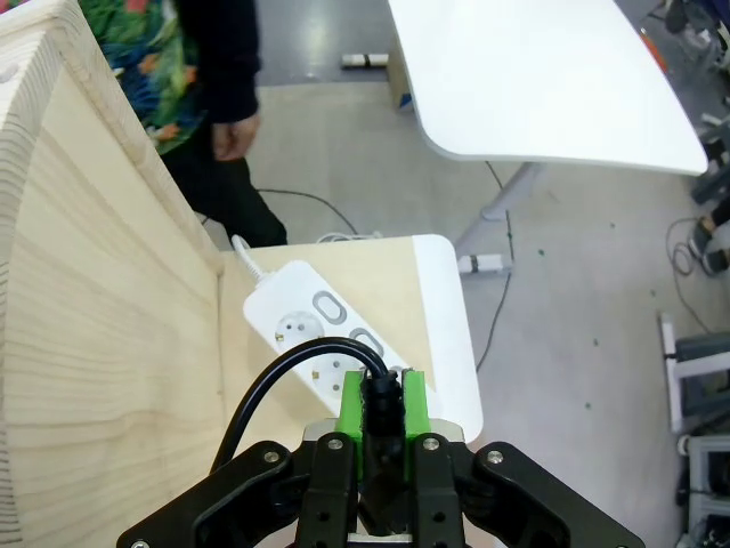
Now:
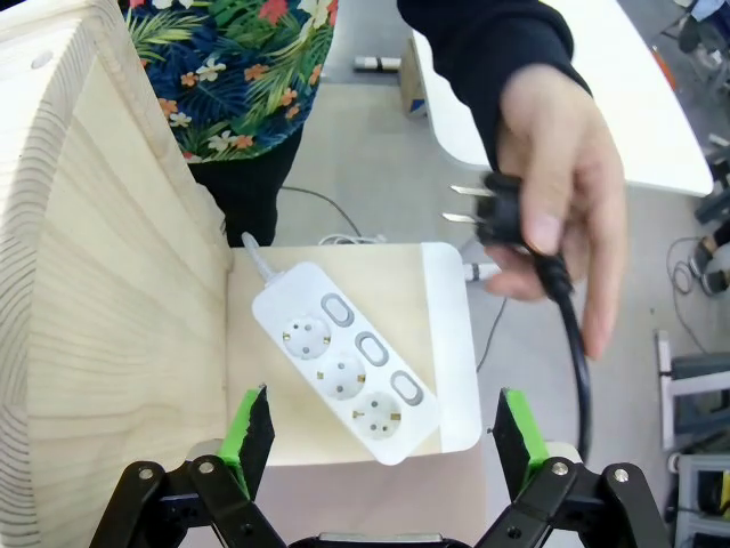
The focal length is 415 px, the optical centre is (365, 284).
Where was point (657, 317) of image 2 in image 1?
[659, 300]
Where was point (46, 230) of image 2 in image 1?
[18, 240]
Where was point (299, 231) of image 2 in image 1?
[295, 232]
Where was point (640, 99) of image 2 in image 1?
[629, 81]
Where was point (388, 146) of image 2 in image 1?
[380, 143]
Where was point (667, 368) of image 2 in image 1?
[672, 350]
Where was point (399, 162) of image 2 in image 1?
[392, 158]
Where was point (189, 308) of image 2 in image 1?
[178, 314]
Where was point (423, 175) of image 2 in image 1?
[416, 169]
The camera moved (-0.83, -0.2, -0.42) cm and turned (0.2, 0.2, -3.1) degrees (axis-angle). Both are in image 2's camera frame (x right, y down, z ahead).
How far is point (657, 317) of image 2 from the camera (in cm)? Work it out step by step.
Match in image 1: (659, 300)
Lens distortion: too large to triangulate
Depth ≈ 152.6 cm
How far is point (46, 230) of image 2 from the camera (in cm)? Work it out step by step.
Match in image 1: (18, 240)
Lens distortion: too large to triangulate
Depth ≈ 9.2 cm
